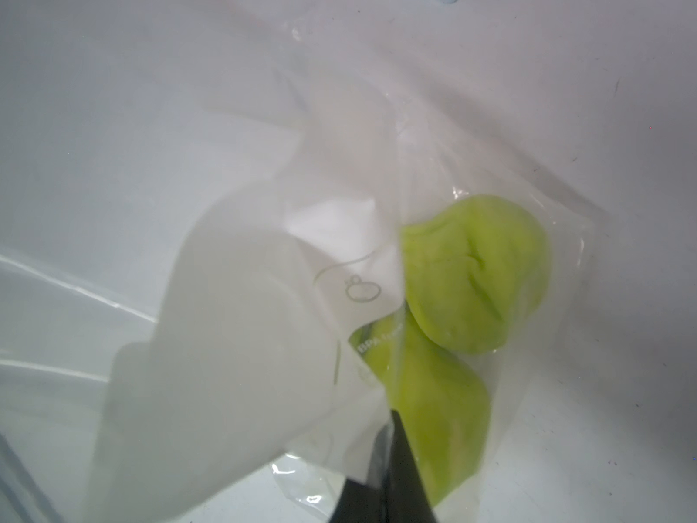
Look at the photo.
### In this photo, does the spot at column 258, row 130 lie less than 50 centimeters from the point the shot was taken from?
yes

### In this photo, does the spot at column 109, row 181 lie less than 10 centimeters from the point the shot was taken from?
no

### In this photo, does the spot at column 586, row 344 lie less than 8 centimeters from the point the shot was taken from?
no

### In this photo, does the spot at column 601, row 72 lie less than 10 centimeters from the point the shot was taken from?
no

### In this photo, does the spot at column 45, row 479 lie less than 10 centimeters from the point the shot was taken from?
no

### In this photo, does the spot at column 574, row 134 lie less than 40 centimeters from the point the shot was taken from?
yes

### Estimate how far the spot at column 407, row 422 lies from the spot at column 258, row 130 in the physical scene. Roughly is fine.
~21 centimeters

